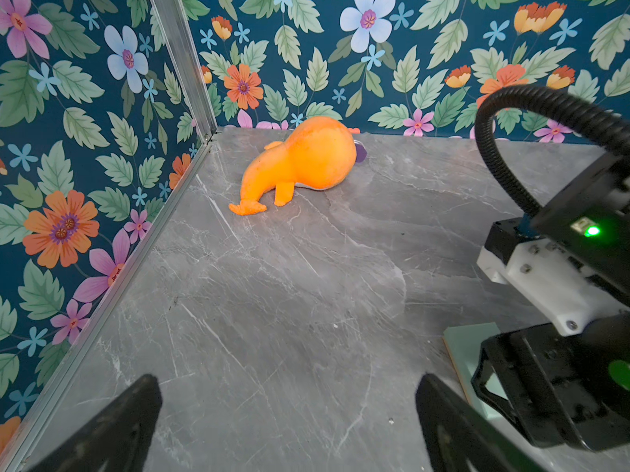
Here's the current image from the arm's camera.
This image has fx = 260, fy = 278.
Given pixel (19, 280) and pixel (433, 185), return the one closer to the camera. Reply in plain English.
Pixel (19, 280) is nearer the lens.
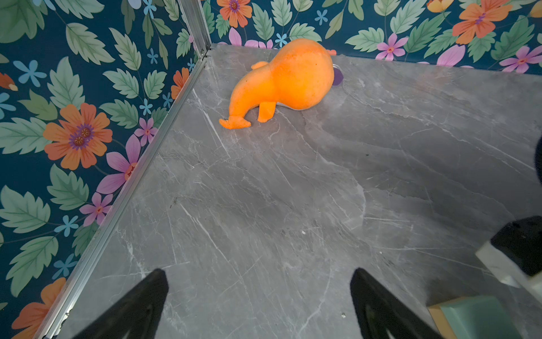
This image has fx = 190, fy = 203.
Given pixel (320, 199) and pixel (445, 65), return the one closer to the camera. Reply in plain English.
Pixel (320, 199) is nearer the lens.
